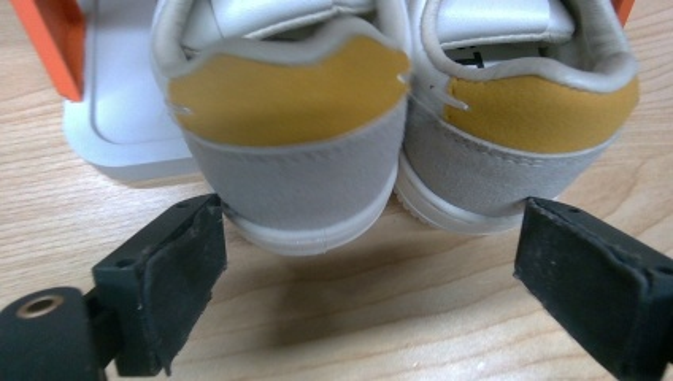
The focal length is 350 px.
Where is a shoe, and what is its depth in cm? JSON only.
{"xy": [281, 73], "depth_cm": 5.8}
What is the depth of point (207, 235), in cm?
8.4
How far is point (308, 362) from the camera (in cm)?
11.9
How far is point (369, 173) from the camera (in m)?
0.080
